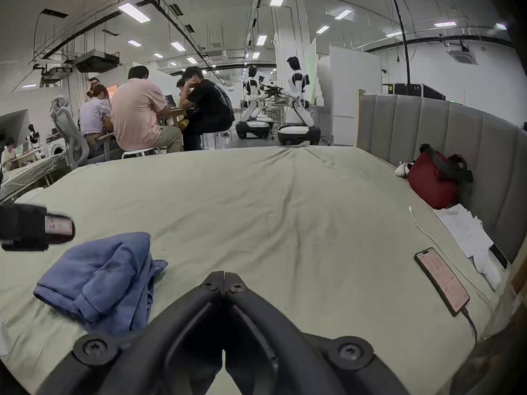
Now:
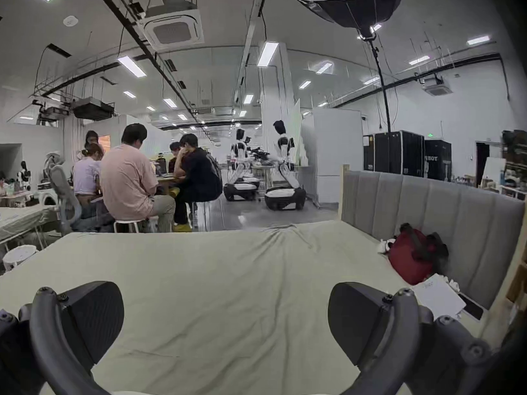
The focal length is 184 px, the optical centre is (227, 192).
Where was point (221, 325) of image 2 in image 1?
[219, 219]
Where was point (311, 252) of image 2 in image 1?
[324, 164]
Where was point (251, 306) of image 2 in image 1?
[255, 202]
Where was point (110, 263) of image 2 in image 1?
[111, 179]
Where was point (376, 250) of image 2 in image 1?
[395, 173]
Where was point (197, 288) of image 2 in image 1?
[197, 188]
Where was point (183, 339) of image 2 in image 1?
[172, 233]
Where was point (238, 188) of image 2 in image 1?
[250, 126]
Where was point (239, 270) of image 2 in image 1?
[244, 173]
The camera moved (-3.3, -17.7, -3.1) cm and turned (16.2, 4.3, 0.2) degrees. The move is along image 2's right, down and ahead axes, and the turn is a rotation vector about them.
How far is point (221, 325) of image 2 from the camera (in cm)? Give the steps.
Same point in image 1: (219, 219)
Lens distortion: too large to triangulate
Depth by eye ~ 40.1 cm
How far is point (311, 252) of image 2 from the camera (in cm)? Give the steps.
Same point in image 1: (324, 164)
Lens distortion: too large to triangulate
Depth by eye ~ 70.5 cm
